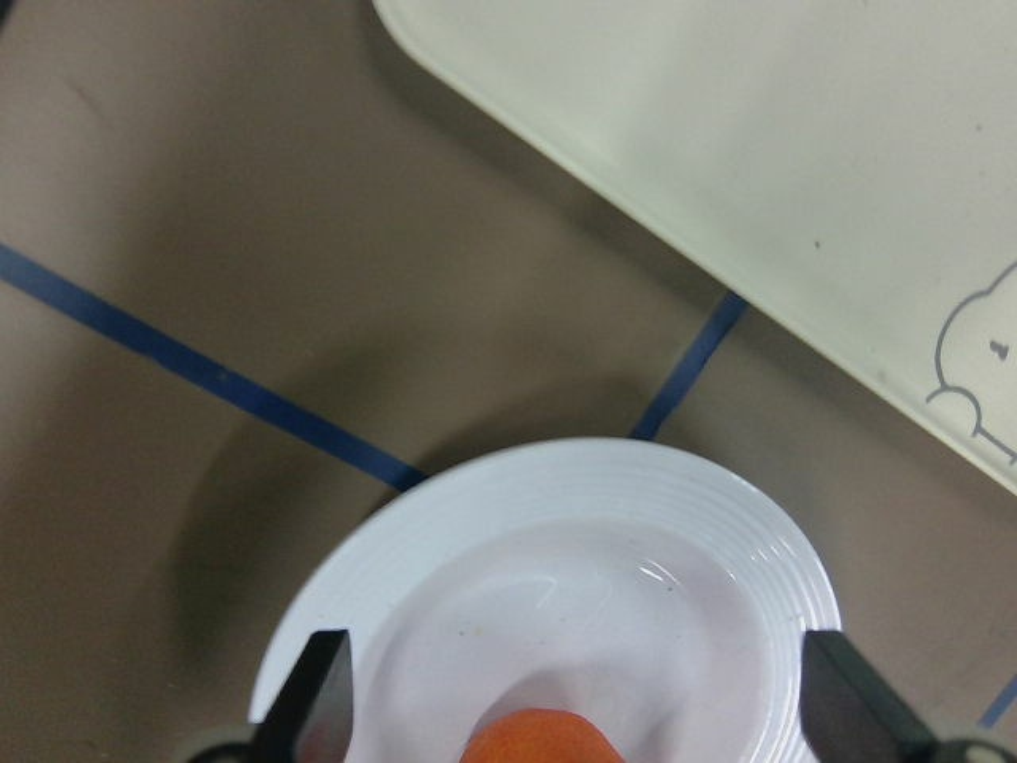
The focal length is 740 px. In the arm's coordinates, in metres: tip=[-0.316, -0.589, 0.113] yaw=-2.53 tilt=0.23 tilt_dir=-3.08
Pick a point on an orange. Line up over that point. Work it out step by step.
Orange: at (528, 735)
Going straight down, the gripper lands at: (503, 506)
Offset right in the picture: about 0.008 m
Offset up in the picture: about -0.091 m
Picture right, in the arm's axes = (cos(yaw), sin(yaw)) = (cos(-2.53), sin(-2.53)) = (-0.819, -0.574)
Picture up, in the arm's axes = (-sin(yaw), cos(yaw)) = (0.574, -0.819)
Move = offset right * picture right + offset up * picture up = 0.008 * (-0.819, -0.574) + (-0.091) * (0.574, -0.819) = (-0.059, 0.070) m
Target = tip + move = (-0.316, -0.589) + (-0.059, 0.070) = (-0.375, -0.519) m
Distance to move = sqrt((-0.059)^2 + 0.070^2) = 0.092 m
Lined up before moving (within 0.02 m)? 0.092 >= 0.02, so no
